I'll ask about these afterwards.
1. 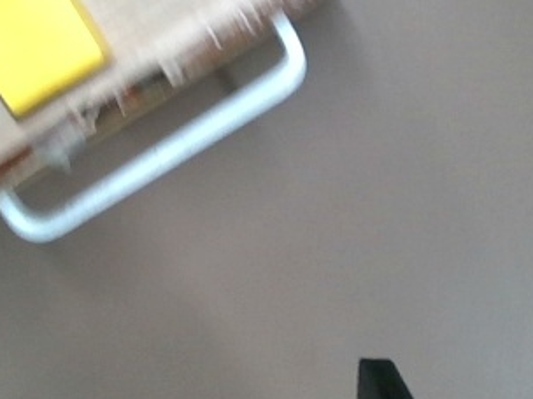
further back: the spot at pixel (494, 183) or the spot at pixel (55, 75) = spot at pixel (494, 183)
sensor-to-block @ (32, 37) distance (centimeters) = 28.4
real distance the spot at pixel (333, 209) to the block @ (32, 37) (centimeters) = 26.8
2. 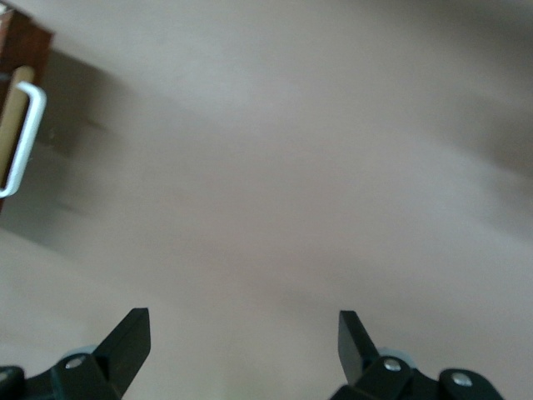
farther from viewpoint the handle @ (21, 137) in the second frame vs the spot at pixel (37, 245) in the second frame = spot at pixel (37, 245) in the second frame
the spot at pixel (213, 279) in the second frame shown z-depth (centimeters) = 61.8
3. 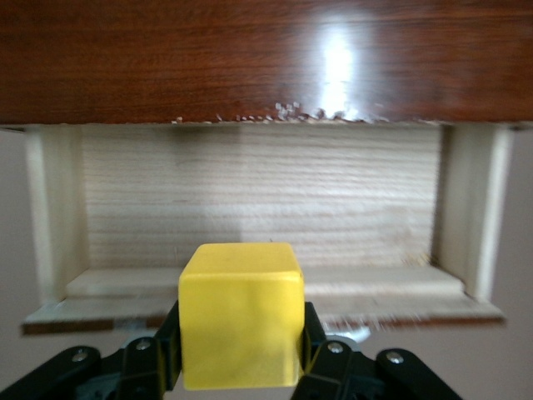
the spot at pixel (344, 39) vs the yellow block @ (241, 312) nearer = yellow block @ (241, 312)
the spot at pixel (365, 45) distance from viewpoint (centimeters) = 17.3
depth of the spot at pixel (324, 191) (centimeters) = 26.7
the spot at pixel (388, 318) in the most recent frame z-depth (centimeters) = 21.1
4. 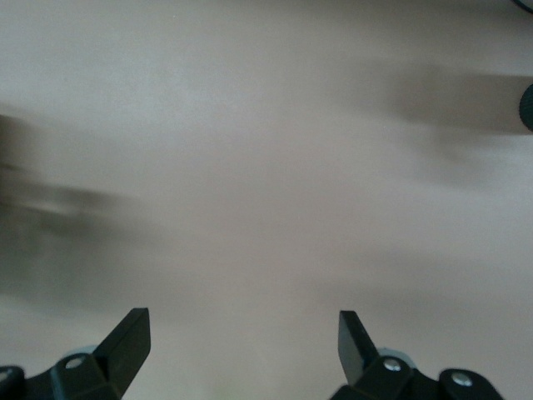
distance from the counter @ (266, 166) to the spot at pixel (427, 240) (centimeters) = 32.4
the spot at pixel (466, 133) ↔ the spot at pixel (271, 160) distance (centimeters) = 34.4
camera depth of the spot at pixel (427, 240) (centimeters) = 58.8
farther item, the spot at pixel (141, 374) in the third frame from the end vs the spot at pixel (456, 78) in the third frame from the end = spot at pixel (141, 374) in the third frame from the end
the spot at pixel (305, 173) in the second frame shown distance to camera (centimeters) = 57.5
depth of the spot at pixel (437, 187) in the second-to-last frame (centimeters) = 27.4
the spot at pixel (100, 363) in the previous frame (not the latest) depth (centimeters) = 11.0
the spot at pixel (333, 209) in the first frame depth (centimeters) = 49.3
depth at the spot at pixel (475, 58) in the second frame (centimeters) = 52.6
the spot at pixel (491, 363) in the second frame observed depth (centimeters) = 60.3
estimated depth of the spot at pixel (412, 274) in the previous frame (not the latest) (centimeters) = 26.1
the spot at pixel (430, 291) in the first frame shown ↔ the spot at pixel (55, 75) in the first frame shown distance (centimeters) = 32.9
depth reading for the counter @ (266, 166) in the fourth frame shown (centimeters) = 58.8
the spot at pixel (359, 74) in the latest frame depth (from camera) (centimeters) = 55.5
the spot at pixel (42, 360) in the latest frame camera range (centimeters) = 67.8
